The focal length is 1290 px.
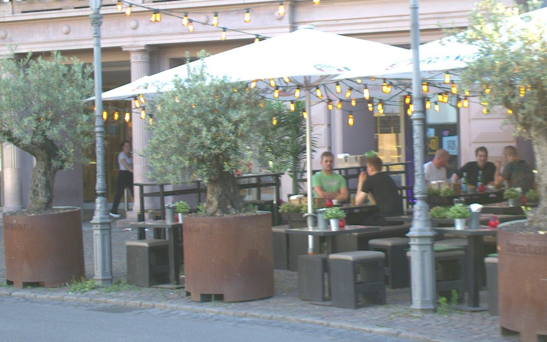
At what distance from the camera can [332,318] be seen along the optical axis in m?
11.8

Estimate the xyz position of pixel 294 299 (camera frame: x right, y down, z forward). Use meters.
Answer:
(0.21, 1.32, 13.39)

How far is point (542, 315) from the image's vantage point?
10.0 meters

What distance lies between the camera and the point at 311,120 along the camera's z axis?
18.4 m

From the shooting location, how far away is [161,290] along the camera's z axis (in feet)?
47.8

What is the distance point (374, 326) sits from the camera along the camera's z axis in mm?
11266

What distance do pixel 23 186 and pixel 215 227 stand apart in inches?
474

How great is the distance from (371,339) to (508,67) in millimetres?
2634

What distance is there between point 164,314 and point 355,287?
1929 millimetres

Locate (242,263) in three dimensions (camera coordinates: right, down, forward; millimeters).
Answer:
(-324, 957, 13355)

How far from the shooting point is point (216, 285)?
1341 centimetres

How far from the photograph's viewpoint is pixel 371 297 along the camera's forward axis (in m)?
13.2

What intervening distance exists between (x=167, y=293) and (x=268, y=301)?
1403 millimetres

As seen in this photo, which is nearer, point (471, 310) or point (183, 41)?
point (471, 310)

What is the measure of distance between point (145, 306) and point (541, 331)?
493 centimetres

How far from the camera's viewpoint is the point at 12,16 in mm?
24481

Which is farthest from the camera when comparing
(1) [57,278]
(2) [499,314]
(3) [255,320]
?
(1) [57,278]

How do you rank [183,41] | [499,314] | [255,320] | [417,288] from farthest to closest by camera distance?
[183,41]
[417,288]
[255,320]
[499,314]

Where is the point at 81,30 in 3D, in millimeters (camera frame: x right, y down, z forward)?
(-3567, -2599, 23944)

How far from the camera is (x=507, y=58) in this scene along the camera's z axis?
978 cm

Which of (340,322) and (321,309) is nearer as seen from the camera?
(340,322)

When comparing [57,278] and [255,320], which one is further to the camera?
[57,278]

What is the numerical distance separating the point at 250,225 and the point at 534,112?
4271 millimetres
